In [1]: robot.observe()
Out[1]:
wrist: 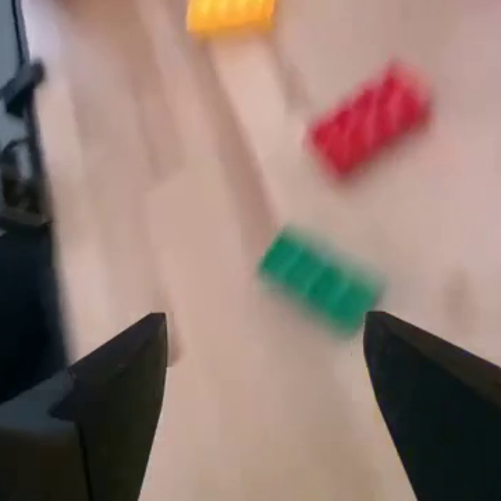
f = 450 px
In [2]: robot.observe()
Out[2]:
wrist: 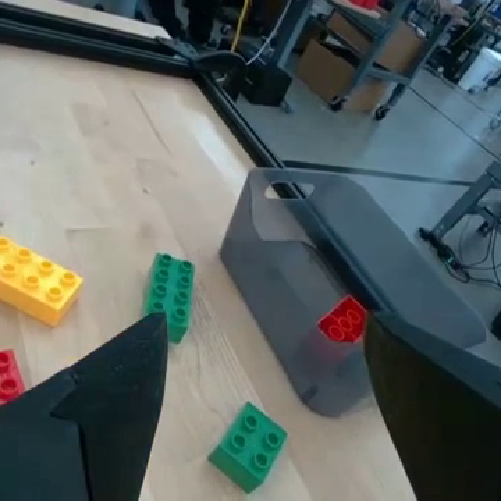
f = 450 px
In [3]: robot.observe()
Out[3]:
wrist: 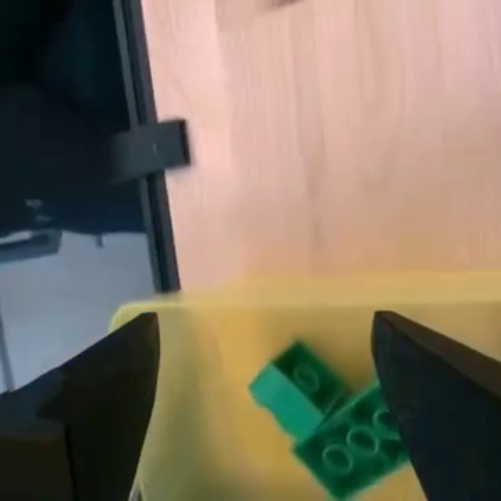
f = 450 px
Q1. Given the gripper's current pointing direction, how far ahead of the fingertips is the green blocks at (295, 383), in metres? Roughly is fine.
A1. About 0.08 m along the axis.

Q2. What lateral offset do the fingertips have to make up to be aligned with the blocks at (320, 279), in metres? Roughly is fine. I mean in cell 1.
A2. Looks like 0.04 m right.

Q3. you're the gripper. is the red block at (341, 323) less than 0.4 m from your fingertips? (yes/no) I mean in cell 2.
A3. Yes.

